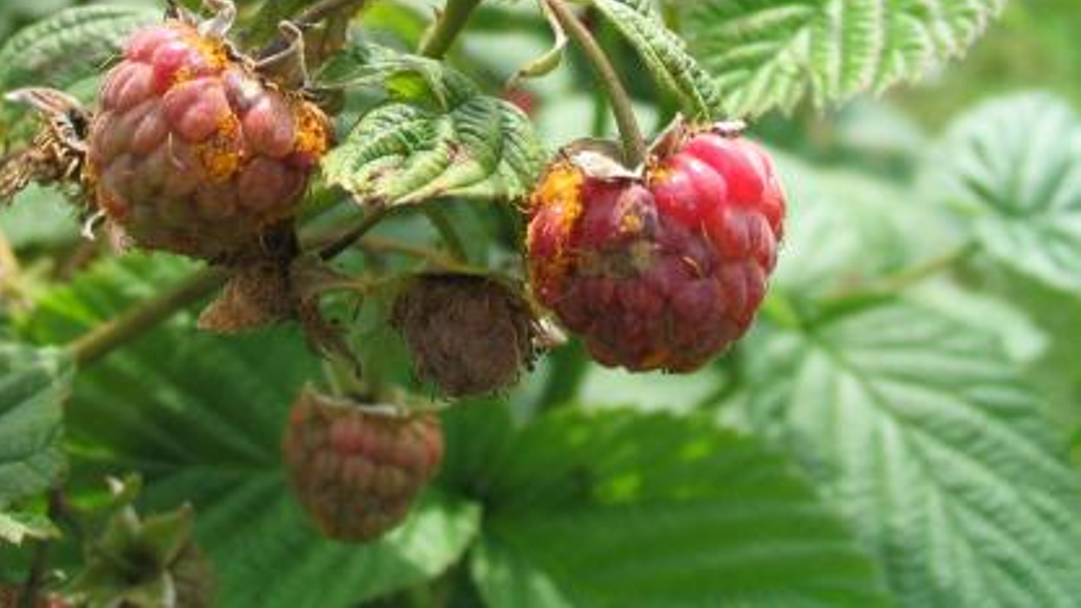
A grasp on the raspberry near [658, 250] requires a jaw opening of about 1.8cm.
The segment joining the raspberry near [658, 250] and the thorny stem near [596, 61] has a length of 1.5cm.
